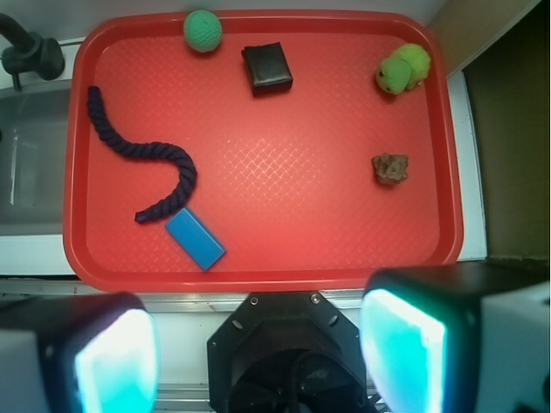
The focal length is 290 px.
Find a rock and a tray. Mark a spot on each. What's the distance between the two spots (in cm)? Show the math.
Rock: pixel (392, 168), depth ~ 28.3 cm
Tray: pixel (258, 275), depth ~ 28.8 cm
Offset in the image plane ~ 17.3 cm
Depth offset = 28.8 - 28.3 = 0.5 cm
Distance = sqrt(offset in the image plane**2 + depth offset**2) = sqrt(17.3**2 + 0.5**2) = 17.3 cm
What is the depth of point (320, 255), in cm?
29.8
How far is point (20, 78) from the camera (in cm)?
30.8
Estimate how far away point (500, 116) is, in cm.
28.2
